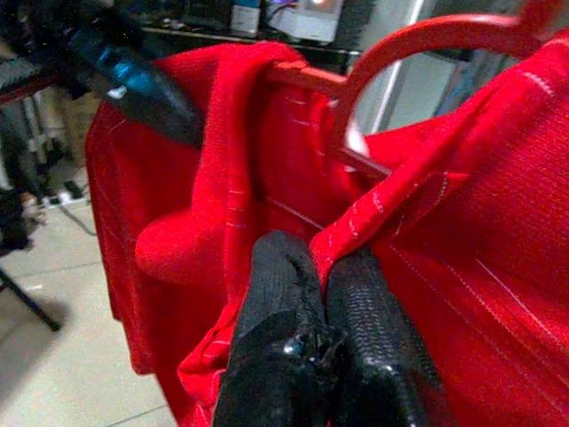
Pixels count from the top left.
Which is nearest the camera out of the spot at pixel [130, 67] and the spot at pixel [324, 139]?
the spot at pixel [324, 139]
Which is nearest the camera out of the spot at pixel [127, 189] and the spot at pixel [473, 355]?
the spot at pixel [473, 355]
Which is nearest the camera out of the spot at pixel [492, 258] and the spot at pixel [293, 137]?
the spot at pixel [492, 258]
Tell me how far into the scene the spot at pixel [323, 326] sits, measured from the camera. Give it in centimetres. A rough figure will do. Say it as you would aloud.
six centimetres
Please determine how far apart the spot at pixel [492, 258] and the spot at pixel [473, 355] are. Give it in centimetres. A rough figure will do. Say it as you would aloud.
three centimetres
